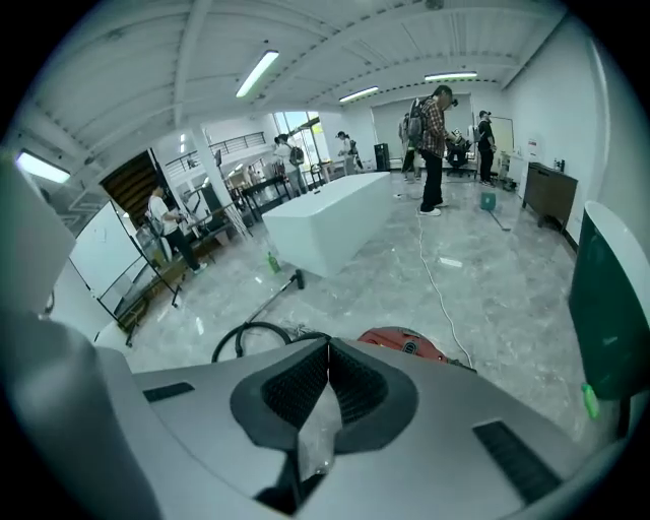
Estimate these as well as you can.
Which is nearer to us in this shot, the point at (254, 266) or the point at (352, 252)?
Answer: point at (352, 252)
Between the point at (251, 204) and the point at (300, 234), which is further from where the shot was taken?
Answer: point at (251, 204)
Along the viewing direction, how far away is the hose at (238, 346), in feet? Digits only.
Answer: 3.1
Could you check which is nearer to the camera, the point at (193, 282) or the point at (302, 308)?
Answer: point at (302, 308)
